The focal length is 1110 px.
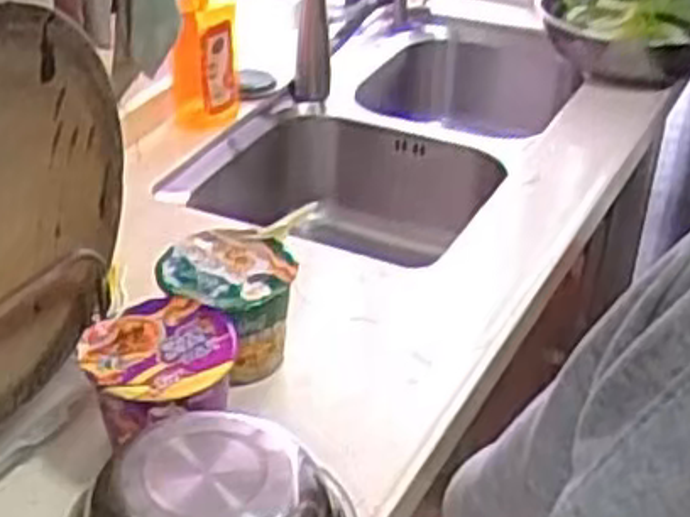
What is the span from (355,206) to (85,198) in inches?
32.13

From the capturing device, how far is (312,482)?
93.8 centimetres

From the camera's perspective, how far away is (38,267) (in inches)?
38.26

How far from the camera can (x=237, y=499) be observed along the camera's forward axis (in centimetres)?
80.5

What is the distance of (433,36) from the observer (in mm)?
2174

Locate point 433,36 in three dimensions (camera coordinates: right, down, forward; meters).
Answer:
(0.166, -0.422, 2.174)

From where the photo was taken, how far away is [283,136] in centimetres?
178.0

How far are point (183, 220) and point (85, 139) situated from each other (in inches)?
19.18

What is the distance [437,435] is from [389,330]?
0.693 ft

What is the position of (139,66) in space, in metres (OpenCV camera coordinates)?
(-0.245, -0.228, 1.322)

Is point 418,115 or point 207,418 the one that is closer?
point 207,418

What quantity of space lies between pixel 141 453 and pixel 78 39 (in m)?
0.378

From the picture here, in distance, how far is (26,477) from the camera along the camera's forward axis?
98.1cm

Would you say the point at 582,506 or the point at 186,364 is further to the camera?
the point at 186,364

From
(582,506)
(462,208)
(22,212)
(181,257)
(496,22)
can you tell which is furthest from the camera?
(496,22)

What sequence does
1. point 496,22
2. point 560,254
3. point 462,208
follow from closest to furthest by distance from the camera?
point 560,254 < point 462,208 < point 496,22

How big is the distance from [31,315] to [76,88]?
0.206 metres

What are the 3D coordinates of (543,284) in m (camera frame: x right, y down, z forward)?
(0.221, 0.030, 1.266)

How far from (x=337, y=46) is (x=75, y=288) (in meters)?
0.963

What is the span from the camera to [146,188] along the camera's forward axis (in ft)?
4.920

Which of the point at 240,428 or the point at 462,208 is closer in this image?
the point at 240,428

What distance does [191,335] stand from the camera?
3.291ft

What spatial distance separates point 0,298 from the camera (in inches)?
36.66
